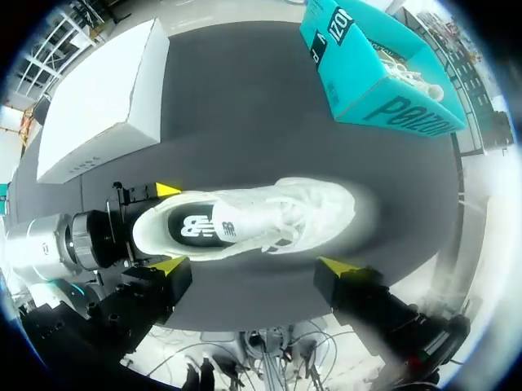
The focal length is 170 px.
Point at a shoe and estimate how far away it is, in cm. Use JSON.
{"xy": [294, 215], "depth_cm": 18.3}
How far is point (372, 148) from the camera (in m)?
0.272
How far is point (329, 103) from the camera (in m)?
0.266
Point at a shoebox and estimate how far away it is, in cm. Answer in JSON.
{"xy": [367, 95], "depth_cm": 16.8}
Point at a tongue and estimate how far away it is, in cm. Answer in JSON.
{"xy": [240, 221], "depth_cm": 18.6}
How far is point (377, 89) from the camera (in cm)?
14.6
